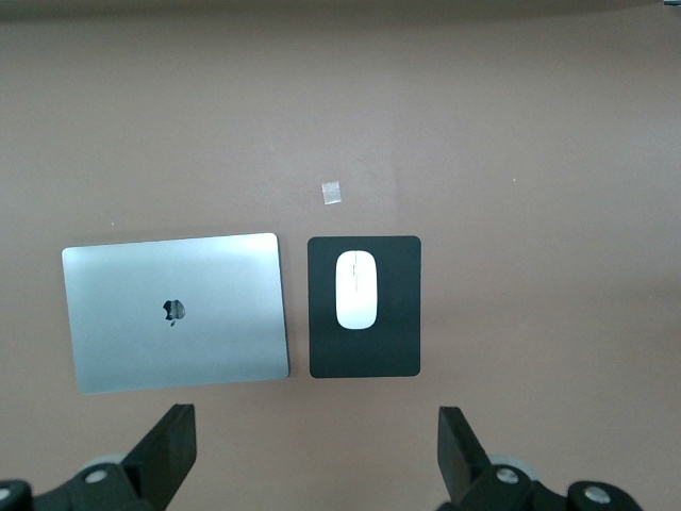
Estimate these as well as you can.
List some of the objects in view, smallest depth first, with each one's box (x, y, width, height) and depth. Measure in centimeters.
1. silver laptop: [62, 233, 227, 160], 58.7 cm
2. white tape piece: [321, 181, 21, 24], 59.1 cm
3. white computer mouse: [335, 250, 43, 80], 60.0 cm
4. black mouse pad: [308, 236, 113, 142], 60.8 cm

